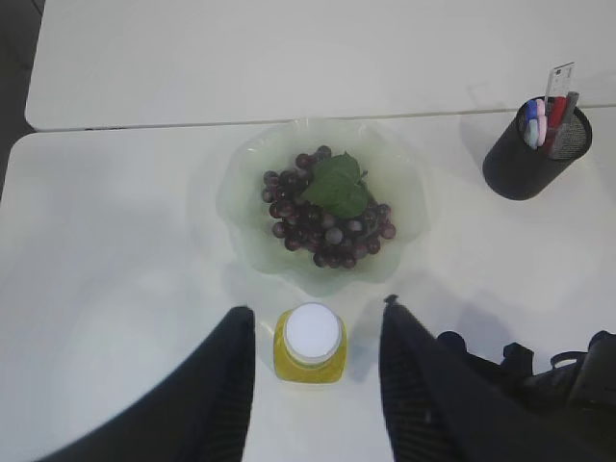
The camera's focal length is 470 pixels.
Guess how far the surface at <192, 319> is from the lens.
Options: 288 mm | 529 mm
529 mm
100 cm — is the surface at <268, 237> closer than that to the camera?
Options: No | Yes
Yes
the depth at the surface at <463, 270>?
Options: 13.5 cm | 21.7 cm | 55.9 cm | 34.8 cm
55.9 cm
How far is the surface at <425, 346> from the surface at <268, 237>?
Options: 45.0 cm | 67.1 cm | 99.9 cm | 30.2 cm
45.0 cm
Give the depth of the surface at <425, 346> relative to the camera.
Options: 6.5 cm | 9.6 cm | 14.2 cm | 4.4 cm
9.6 cm
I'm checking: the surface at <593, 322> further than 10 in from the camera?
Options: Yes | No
Yes
